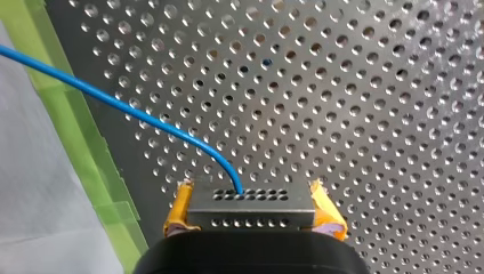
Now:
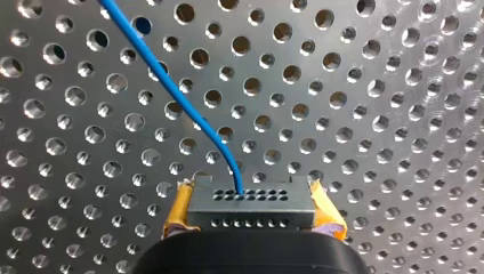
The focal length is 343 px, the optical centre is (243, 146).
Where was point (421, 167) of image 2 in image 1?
[440, 185]
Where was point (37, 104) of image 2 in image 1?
[221, 142]
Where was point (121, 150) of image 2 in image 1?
[260, 167]
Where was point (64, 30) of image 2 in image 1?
[241, 109]
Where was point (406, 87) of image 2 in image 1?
[429, 139]
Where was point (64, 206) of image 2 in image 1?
hidden
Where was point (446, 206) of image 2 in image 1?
[458, 210]
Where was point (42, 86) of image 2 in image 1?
[226, 134]
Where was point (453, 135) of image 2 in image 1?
[462, 167]
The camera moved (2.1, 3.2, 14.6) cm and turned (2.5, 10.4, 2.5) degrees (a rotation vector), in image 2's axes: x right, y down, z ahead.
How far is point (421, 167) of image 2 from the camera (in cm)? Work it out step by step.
In image 1: (440, 185)
Lens distortion: small
Without the rotation = (440, 185) rotated by (-2.5, -10.4, -2.5) degrees = (367, 190)
Shift in x = 367 - 421 = -54 px
Pixels from centre = 367 - 243 = 124 px
Depth = (focal length × move right - pixels from centre × move ahead) / shift = (343 × 2.1 - 124 × 14.6) / (-54) = (720.3 - 1810.4) / (-54) = -1090.1 / (-54) = 20.2 cm
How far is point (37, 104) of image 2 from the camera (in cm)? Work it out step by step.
In image 1: (221, 142)
Lens distortion: small
Without the rotation = (221, 142) rotated by (-2.5, -10.4, -2.5) degrees = (157, 159)
Shift in x = 157 - 37 = 120 px
Pixels from centre = 157 - 243 = -86 px
Depth = (focal length × move right - pixels from centre × move ahead) / shift = (343 × 2.1 - (-86) × 14.6) / 120 = (720.3 - (-1255.6)) / 120 = 1975.9 / 120 = 16.5 cm
